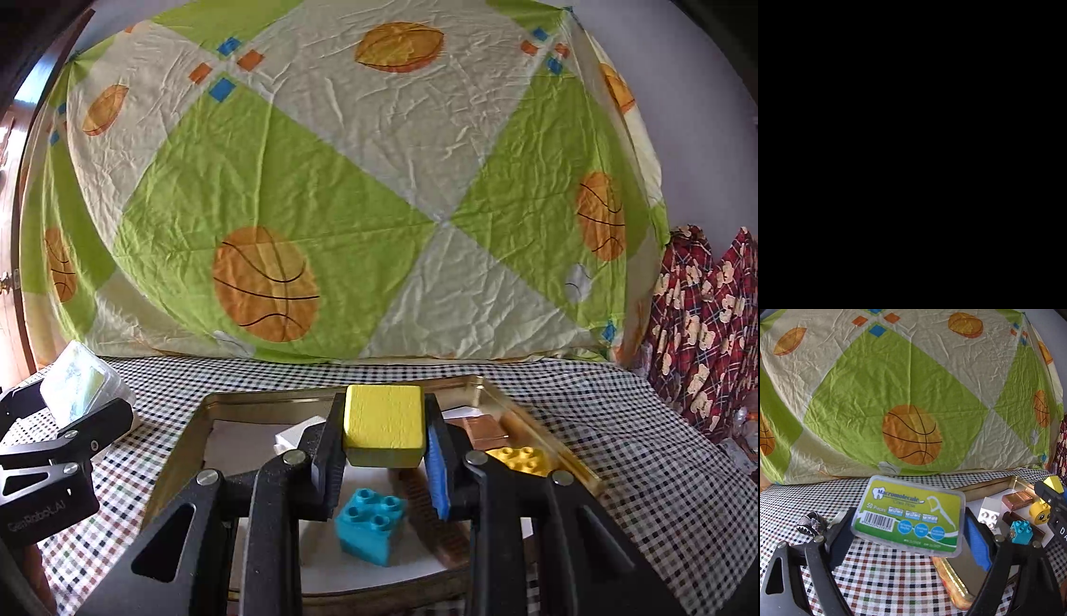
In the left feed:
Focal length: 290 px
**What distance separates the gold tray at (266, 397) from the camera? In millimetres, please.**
258 mm

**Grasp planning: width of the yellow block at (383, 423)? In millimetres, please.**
30 mm

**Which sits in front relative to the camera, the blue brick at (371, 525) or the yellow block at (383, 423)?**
the yellow block

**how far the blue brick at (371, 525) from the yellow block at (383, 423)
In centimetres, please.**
8.0 cm

